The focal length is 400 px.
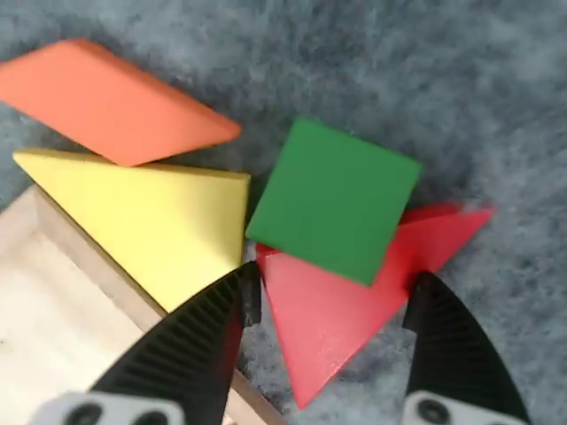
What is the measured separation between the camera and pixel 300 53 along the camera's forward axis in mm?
104

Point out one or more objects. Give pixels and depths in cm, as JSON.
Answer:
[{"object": "green square", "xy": [335, 200], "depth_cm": 11.2}, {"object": "red triangle", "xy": [337, 336], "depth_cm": 13.5}, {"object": "yellow triangle", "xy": [159, 222], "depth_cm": 13.0}]

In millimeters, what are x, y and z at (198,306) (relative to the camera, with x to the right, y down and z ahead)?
(-24, 24, 104)

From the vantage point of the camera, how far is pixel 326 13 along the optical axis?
10.0 cm

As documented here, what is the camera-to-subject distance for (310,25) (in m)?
0.101

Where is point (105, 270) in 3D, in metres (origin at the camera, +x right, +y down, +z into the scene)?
(-0.062, 0.019, 0.135)

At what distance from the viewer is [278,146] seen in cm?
11.6

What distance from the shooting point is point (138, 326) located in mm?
142

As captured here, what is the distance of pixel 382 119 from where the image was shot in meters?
0.108

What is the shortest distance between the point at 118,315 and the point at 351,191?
0.304ft

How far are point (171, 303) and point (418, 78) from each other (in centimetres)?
10.7

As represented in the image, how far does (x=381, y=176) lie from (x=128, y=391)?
0.079 meters

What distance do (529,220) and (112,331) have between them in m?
0.141

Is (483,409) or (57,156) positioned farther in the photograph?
(57,156)

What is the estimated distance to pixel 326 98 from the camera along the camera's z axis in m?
0.108

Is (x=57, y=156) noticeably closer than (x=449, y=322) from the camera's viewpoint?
No

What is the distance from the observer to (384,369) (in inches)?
5.50

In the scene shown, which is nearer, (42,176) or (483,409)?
(483,409)
